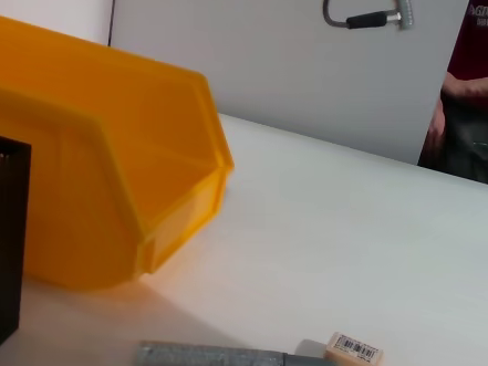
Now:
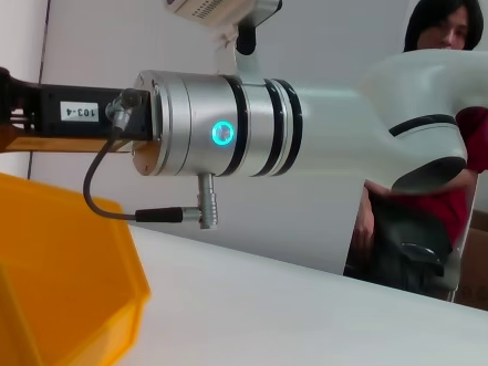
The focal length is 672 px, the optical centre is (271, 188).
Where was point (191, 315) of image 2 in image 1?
[268, 194]
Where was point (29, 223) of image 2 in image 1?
[118, 92]
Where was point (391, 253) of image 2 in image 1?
[461, 153]
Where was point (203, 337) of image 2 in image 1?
[280, 214]
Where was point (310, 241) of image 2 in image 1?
[385, 130]
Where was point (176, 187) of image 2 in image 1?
[252, 71]
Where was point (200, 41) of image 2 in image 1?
out of view
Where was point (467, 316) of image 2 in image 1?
out of view
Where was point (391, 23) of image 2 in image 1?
out of view
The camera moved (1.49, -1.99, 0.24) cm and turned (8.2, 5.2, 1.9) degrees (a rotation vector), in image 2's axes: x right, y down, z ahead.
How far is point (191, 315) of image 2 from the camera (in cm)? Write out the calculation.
Same point in image 1: (268, 194)
Lens distortion: small
Corrected for the turn = (268, 194) rotated by (-8.2, -5.2, -1.9) degrees = (208, 292)
Disparity in y = 292 - 315 = -23 px
Pixels from centre = 292 - 188 = 104 px
Depth = (focal length × move down - pixels from centre × move ahead) / disparity = (672 × (-1.99) - 104 × 0.24) / (-23) = (-1337.28 - 24.96) / (-23) = -1362.24 / (-23) = 59.2 cm
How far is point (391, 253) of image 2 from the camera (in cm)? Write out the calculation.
Same point in image 1: (461, 153)
Lens distortion: small
Corrected for the turn = (461, 153) rotated by (-8.2, -5.2, -1.9) degrees = (397, 244)
Disparity in y = 244 - 253 = -9 px, too small to triangulate
Estimated depth ≈ 192.3 cm
